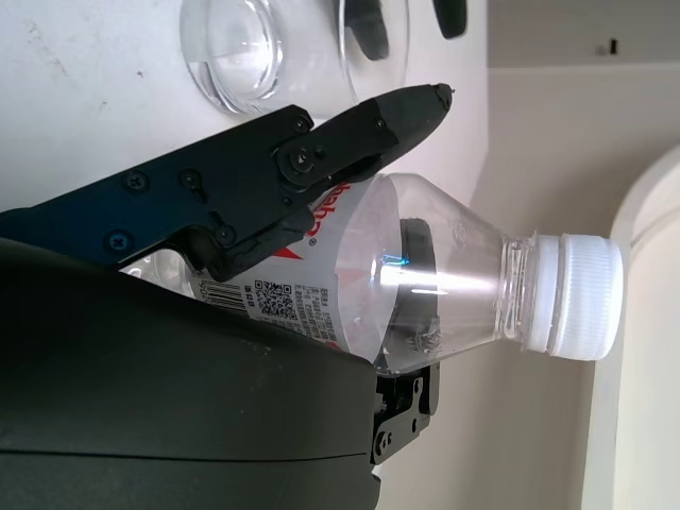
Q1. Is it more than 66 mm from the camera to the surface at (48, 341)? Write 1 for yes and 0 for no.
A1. 0

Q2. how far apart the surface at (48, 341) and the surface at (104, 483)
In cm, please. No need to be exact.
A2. Around 2 cm, point to point.

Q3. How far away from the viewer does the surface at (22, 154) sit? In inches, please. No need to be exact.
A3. Depth: 5 in.

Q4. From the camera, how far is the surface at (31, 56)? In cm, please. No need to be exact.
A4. The surface at (31, 56) sits about 13 cm away.

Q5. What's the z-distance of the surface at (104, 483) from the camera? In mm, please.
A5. 49 mm.

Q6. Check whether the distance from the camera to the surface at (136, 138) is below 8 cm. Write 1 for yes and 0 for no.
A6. 0

